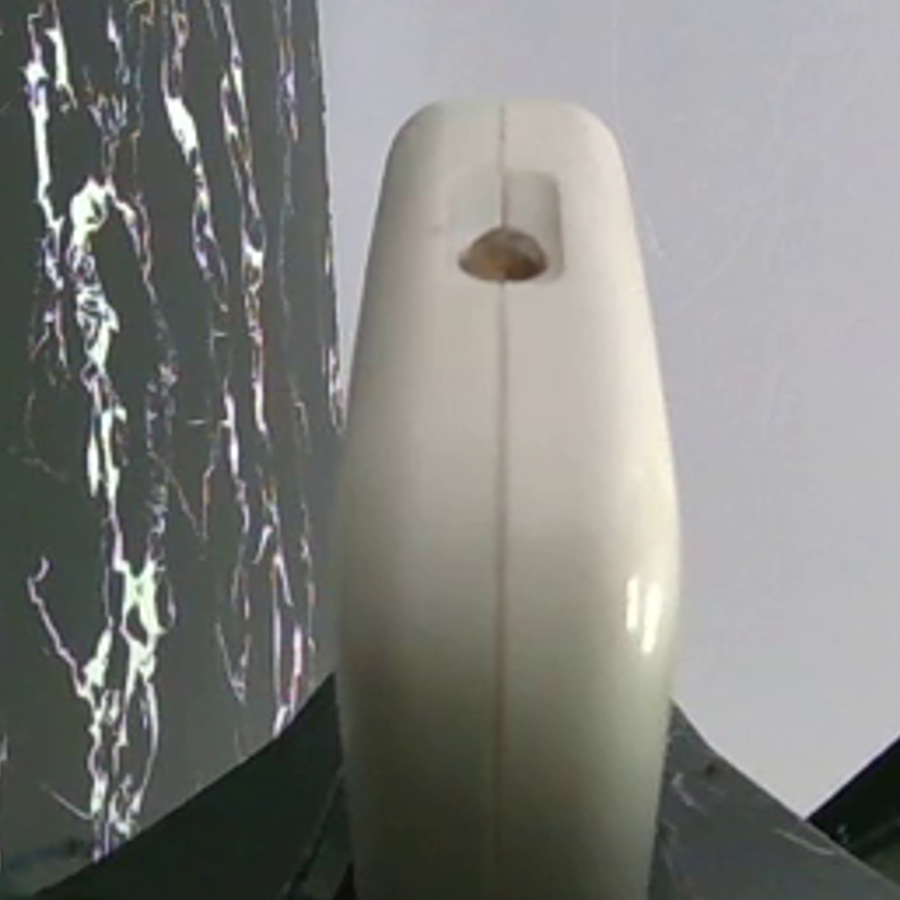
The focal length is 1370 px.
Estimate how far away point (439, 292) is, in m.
0.077
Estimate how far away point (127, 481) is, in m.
0.393
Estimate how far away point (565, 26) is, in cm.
64.8
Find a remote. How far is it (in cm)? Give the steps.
Location: (506, 653)
Edge pixels: (341, 709), (670, 709)
Size in pixels = 670 - 341 = 329 px
Physical size ≈ 1.7 cm
Distance from the camera = focal length * physical size / size in pixels = 1370 * 1.7 / 329 = 7.1 cm
